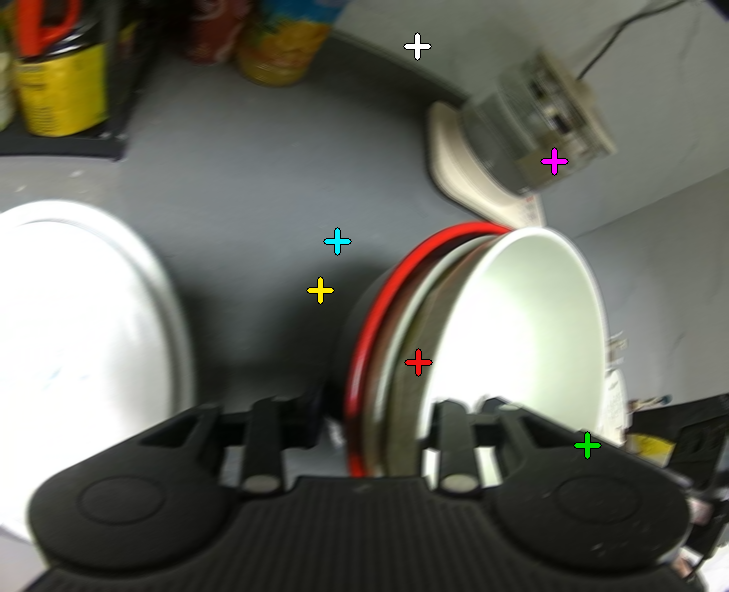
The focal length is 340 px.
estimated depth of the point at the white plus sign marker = 33.1 centimetres.
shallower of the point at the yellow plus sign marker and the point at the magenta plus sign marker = The point at the yellow plus sign marker.
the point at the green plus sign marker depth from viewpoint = 6.5 centimetres.
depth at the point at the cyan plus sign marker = 28.4 centimetres.
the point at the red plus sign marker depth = 10.1 centimetres.
